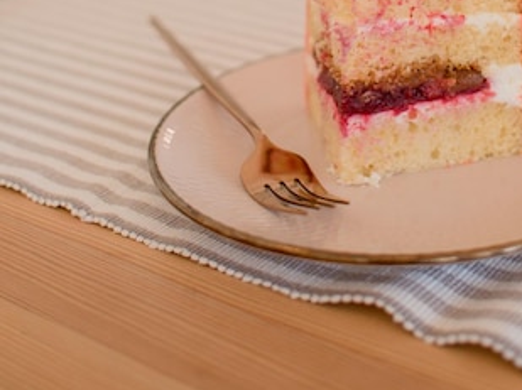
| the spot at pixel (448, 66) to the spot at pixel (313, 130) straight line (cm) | 7.1 |
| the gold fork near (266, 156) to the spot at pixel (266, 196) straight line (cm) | 2.5 |
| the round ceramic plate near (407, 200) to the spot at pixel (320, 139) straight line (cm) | 7.4 |
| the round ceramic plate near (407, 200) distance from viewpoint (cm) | 72.2 |
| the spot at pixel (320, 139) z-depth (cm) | 78.2 |
